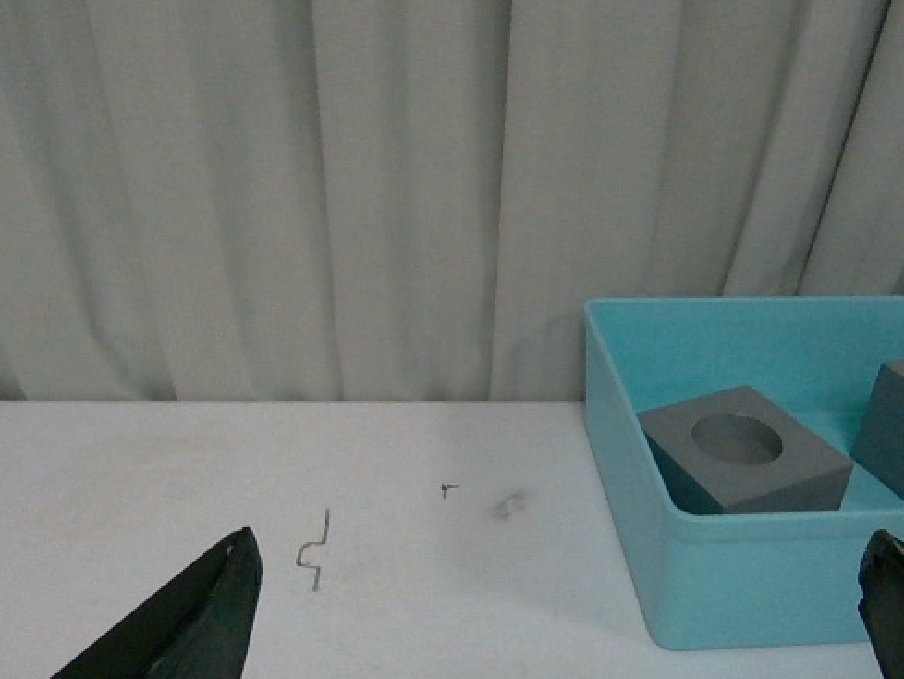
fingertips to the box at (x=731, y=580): 0.297 m
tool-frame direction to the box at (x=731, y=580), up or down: down
